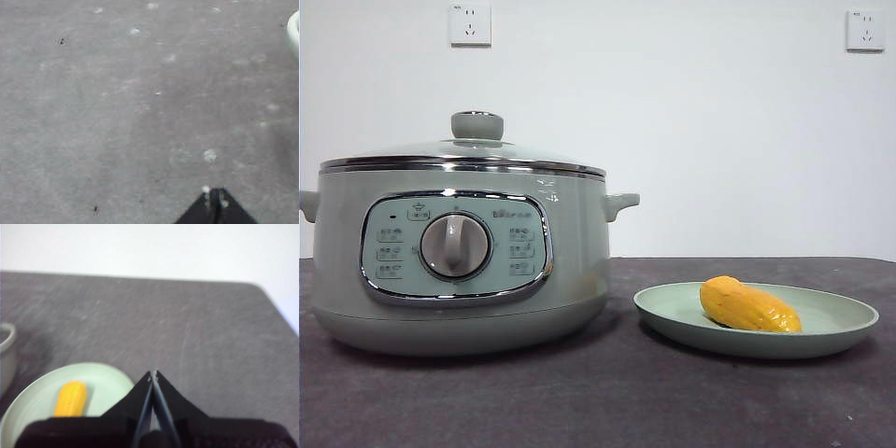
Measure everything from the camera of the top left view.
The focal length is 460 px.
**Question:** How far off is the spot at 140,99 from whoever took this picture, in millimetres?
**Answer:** It's 398mm away.

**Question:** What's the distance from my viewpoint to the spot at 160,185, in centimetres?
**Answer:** It's 30.8cm away.

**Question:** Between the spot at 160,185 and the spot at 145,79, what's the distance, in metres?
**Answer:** It comes to 0.142m.

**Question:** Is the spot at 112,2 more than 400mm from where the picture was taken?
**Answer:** Yes

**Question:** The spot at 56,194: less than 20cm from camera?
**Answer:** No

